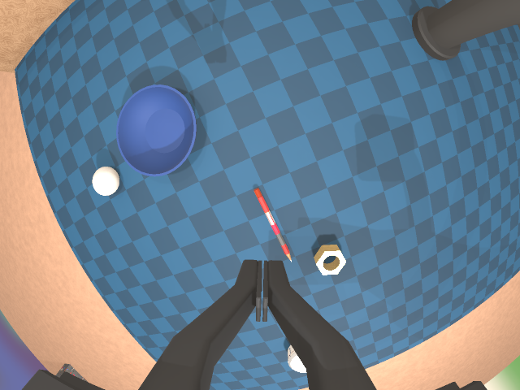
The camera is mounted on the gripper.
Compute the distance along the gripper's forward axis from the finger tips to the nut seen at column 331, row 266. 0.18 m
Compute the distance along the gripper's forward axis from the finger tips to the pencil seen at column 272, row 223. 0.18 m
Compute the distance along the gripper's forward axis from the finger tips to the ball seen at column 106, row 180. 0.15 m
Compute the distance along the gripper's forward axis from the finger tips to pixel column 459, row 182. 0.18 m
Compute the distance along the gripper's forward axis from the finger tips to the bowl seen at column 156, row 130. 0.18 m
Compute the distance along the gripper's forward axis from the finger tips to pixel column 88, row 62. 0.18 m
